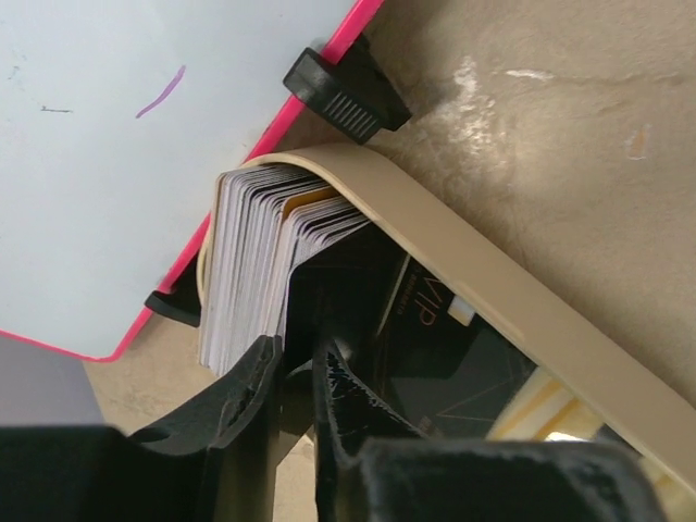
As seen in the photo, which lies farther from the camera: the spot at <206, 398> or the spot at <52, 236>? The spot at <52, 236>
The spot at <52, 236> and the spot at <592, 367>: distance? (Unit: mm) ~228 mm
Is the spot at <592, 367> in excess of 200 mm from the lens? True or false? False
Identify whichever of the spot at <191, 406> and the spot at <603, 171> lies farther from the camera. The spot at <603, 171>
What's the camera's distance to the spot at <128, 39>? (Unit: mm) ~134 mm
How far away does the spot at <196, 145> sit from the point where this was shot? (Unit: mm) ~164 mm
